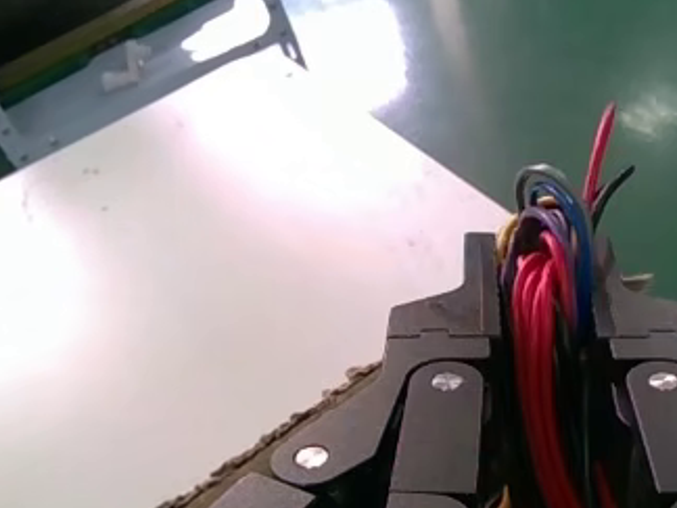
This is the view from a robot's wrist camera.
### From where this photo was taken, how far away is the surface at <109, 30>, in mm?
1672mm

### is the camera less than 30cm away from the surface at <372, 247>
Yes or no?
no

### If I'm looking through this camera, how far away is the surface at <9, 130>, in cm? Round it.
148cm

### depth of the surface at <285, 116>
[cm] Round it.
85cm

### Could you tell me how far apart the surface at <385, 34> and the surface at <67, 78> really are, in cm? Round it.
107cm

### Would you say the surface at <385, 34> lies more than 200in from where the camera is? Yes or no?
no

